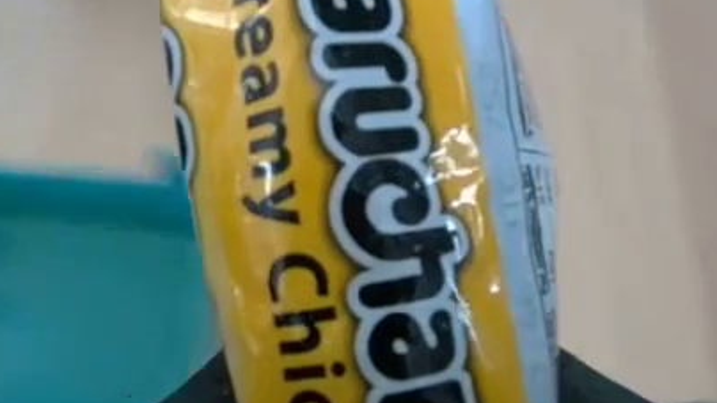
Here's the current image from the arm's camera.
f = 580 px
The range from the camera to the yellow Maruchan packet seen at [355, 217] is 6 cm.
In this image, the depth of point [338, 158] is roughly 6 cm.
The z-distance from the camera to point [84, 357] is 27 cm.
